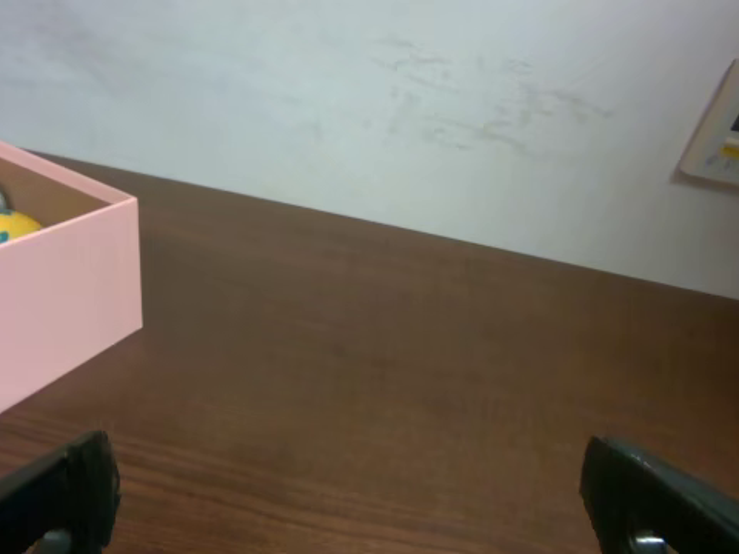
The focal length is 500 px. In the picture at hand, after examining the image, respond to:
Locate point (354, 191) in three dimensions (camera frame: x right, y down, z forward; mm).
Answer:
(-18, -105, 614)

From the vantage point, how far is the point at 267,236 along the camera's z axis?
53.3 centimetres

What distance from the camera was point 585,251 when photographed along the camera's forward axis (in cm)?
63.5

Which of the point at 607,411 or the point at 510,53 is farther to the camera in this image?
the point at 510,53

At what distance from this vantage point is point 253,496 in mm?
268

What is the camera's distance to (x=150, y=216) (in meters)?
0.520

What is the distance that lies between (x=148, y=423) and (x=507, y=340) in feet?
1.003

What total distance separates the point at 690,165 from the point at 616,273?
0.498 ft

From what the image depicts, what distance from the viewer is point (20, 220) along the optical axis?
0.332 metres

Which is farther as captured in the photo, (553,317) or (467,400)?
(553,317)

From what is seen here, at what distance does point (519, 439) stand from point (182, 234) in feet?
1.192

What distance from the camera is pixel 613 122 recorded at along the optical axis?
557mm

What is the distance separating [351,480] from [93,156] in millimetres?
532

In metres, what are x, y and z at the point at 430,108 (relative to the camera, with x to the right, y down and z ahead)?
(0.068, -0.189, 0.561)

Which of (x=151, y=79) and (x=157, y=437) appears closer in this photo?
(x=157, y=437)

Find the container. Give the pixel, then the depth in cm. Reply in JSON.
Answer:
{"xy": [8, 308], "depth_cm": 25.7}

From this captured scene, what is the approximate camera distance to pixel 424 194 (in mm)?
610

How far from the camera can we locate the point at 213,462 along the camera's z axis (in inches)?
11.04
